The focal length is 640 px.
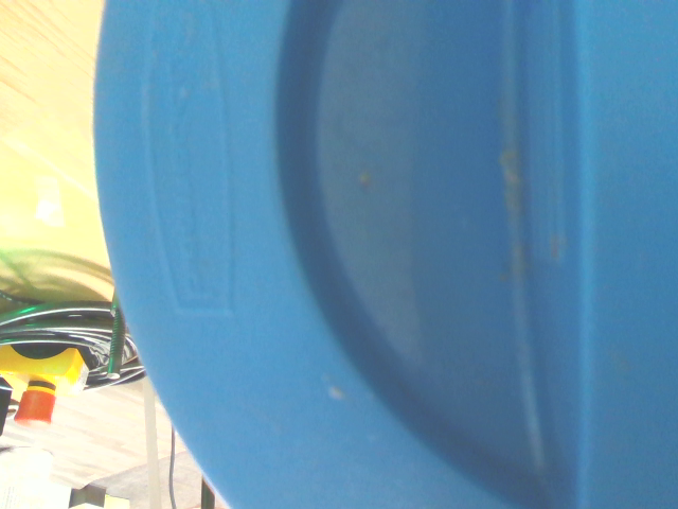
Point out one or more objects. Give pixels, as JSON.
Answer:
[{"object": "blue lid", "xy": [403, 244]}]

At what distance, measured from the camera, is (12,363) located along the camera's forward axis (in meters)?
0.62

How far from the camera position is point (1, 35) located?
31.6 centimetres
